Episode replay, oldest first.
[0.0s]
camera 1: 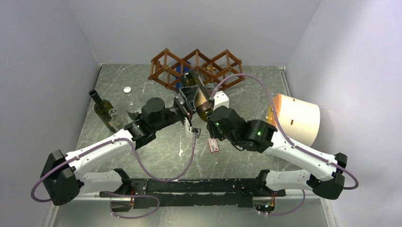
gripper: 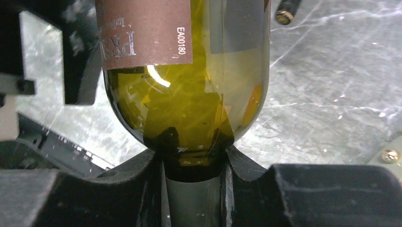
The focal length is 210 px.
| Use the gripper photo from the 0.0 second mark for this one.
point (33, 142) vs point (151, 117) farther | point (33, 142) |
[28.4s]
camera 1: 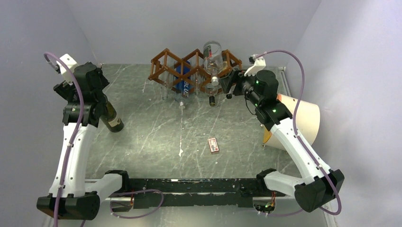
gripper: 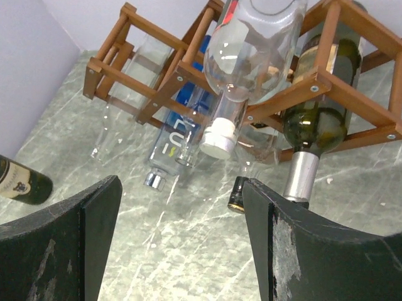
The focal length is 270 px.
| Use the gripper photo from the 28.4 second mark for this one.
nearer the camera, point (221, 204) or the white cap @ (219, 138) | white cap @ (219, 138) |
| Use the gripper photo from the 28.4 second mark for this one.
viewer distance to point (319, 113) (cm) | 31 |
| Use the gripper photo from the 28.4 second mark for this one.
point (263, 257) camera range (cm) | 11 |
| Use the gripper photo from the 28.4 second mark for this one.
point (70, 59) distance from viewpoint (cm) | 85 |
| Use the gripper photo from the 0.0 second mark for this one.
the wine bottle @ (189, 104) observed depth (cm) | 8 |
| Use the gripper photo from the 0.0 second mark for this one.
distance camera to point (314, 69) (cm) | 38 |
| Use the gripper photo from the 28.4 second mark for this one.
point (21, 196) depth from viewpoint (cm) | 57 |
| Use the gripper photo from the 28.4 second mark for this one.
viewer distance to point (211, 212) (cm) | 48 |
